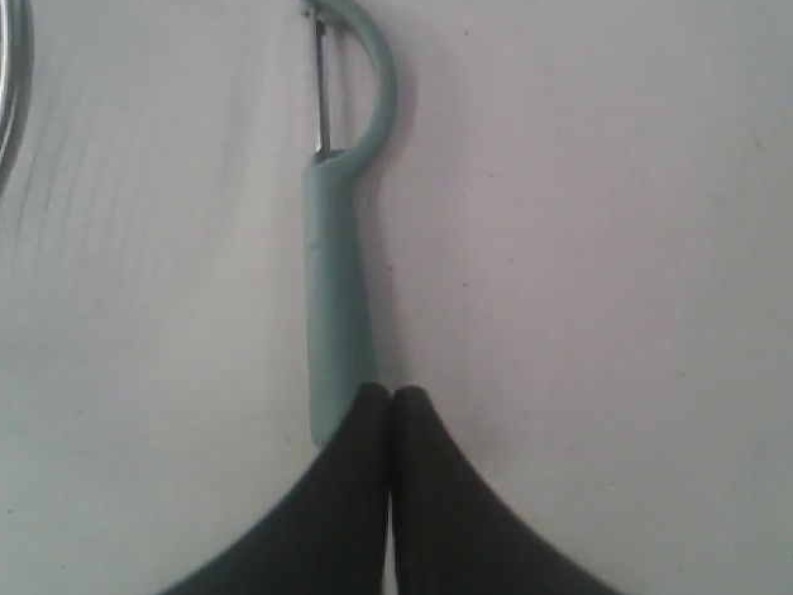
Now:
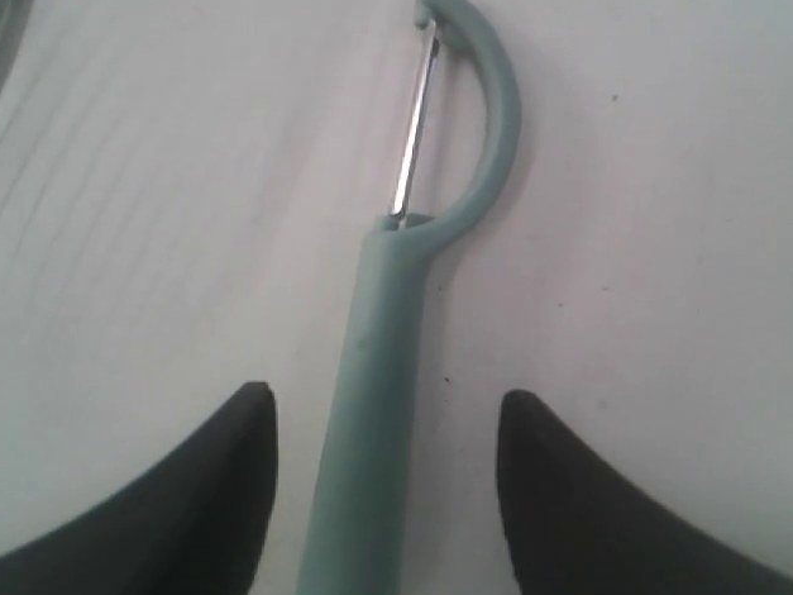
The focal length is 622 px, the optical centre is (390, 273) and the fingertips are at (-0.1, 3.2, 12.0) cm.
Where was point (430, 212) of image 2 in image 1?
[348, 146]
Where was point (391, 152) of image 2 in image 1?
[308, 111]
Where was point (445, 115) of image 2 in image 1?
[344, 78]
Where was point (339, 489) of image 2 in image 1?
[322, 350]
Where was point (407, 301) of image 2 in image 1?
[344, 211]
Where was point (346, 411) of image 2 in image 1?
[315, 296]
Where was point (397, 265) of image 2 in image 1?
[330, 185]
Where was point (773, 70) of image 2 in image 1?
out of view
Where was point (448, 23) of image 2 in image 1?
[324, 7]
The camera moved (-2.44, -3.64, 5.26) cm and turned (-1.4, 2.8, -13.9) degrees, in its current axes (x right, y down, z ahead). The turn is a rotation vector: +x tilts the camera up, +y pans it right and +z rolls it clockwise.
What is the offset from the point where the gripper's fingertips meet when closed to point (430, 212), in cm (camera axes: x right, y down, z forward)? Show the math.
Match in image 1: (348, 146)
Lens distortion: small
With the camera's turn undone = (348, 146) rotated by (1.4, -2.8, 13.9) degrees = (351, 120)
Disparity in y = 120 - 212 = -92 px
Pixels from centre = 120 - 273 = -153 px
Depth = (focal length · move down - pixels from centre · move ahead) / disparity = (622 · (-3.64) - (-153) · 5.26) / (-92) = (-2264.08 - (-804.78)) / (-92) = -1459.3 / (-92) = 15.9 cm
Right of the camera = (x - centre x) · depth / focal length = (430 - 390) · 15.9 / 622 = 1.0 cm
Down from the camera = (y - centre y) · depth / focal length = (212 - 273) · 15.9 / 622 = -1.6 cm
From the fingertips = (right, down, depth) - fingertips = (1.0, -1.6, 15.9) - (-0.1, 3.2, 12.0) = (1.1, -4.8, 3.9) cm
Between the fingers? no
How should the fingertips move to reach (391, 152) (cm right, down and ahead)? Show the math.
Match in image 1: (308, 111)
Lens distortion: small
With the camera's turn undone = (308, 111) rotated by (1.4, -2.8, 13.9) degrees = (320, 75)
Disparity in y = 75 - 152 = -77 px
Pixels from centre = 75 - 273 = -198 px
Depth = (focal length · move down - pixels from centre · move ahead) / disparity = (622 · (-3.64) - (-198) · 5.26) / (-77) = (-2264.08 - (-1041.48)) / (-77) = -1222.6 / (-77) = 15.9 cm
Right of the camera = (x - centre x) · depth / focal length = (391 - 390) · 15.9 / 622 = 0.0 cm
Down from the camera = (y - centre y) · depth / focal length = (152 - 273) · 15.9 / 622 = -3.1 cm
From the fingertips = (right, down, depth) - fingertips = (0.0, -3.1, 15.9) - (-0.1, 3.2, 12.0) = (0.1, -6.3, 3.9) cm
Between the fingers? no
